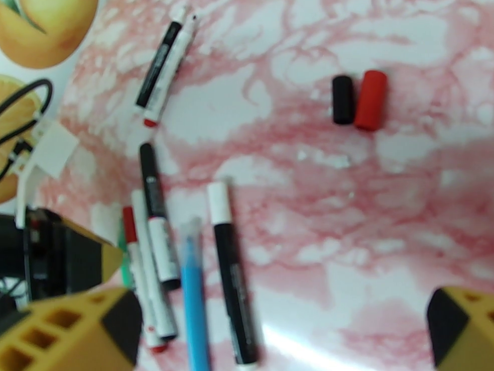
Prompt: To crop this photo so the white cap at (216, 190) stays in but the red cap at (127, 213) is cut off, which side should I trim from, right or left?
Response: left

Prompt: To retreat from the red cap at (127, 213), should a gripper at the image's centre head right or left in the picture?
Response: right

Prompt: Should someone who says the white cap at (216, 190) appears right of the gripper in the wrist camera view be corrected?
Response: yes

